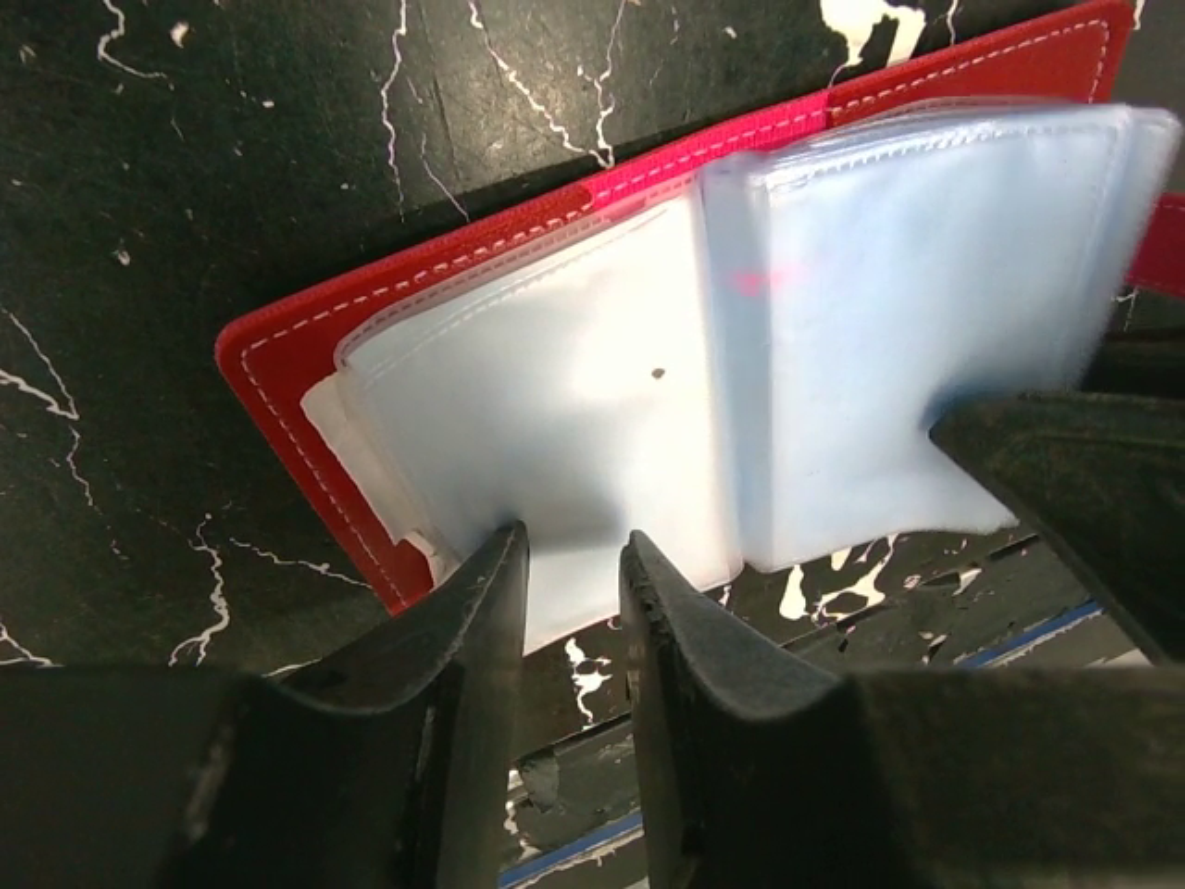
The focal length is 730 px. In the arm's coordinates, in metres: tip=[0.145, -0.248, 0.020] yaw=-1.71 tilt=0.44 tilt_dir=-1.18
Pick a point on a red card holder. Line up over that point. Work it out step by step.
Red card holder: pixel (278, 362)
Spot straight below the gripper: (570, 541)
Gap right in the picture: about -0.044 m
Gap up in the picture: about 0.050 m
Picture right, in the arm's axes = (cos(yaw), sin(yaw)) = (cos(-1.71), sin(-1.71)) = (-0.139, -0.990)
Picture up, in the arm's axes = (-sin(yaw), cos(yaw)) = (0.990, -0.139)
Move = gap right * picture right + gap up * picture up = -0.044 * (-0.139, -0.990) + 0.050 * (0.990, -0.139) = (0.056, 0.037) m
Target = tip + move = (0.145, -0.248) + (0.056, 0.037) = (0.201, -0.211) m
Length of the move = sqrt(0.056^2 + 0.037^2) = 0.067 m
Lined up before the move (within 0.02 m)? 0.067 >= 0.02, so no
